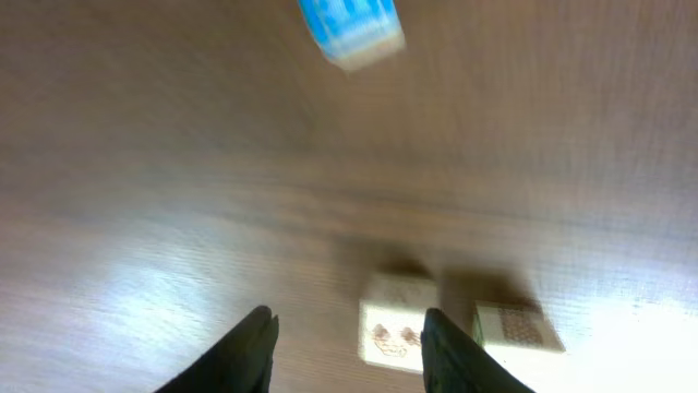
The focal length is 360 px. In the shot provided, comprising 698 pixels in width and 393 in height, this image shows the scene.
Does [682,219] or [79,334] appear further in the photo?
[79,334]

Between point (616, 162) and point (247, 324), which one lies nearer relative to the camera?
point (247, 324)

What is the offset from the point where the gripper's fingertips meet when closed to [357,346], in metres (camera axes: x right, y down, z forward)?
(0.006, 0.046, 0.094)

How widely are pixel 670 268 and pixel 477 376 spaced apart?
0.463 ft

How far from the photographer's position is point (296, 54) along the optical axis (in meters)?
0.165

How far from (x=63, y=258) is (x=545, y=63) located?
11.53 inches

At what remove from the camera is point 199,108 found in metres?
0.182

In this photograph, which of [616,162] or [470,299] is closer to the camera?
[616,162]

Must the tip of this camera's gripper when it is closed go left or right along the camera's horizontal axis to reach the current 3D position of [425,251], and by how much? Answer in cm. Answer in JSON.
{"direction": "right", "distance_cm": 3.8}

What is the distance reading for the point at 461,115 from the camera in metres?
0.153

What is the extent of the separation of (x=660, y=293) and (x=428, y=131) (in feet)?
0.392

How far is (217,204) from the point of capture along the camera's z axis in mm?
191

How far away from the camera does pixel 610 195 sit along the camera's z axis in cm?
14.5

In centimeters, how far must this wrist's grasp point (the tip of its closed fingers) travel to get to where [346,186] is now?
8.6

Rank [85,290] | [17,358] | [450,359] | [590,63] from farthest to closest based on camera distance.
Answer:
[17,358] > [85,290] > [590,63] > [450,359]

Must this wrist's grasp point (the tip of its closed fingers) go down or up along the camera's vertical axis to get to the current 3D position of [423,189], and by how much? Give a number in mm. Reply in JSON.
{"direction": "up", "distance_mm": 37}

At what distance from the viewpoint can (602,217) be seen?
14.8 centimetres

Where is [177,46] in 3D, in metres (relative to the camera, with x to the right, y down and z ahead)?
(-0.085, -0.075, 0.178)

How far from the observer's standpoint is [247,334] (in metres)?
0.075

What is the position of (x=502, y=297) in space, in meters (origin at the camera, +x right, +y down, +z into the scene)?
(0.073, 0.048, 0.165)

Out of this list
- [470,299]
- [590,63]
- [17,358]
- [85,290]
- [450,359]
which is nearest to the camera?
[450,359]

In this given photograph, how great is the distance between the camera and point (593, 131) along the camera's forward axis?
142 mm

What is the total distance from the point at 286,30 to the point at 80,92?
12.9 cm

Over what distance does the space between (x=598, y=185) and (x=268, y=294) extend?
0.166 m

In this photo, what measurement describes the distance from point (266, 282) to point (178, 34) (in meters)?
0.136

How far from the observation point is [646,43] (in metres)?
0.132

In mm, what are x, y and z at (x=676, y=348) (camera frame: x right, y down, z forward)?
(142, 66, 151)
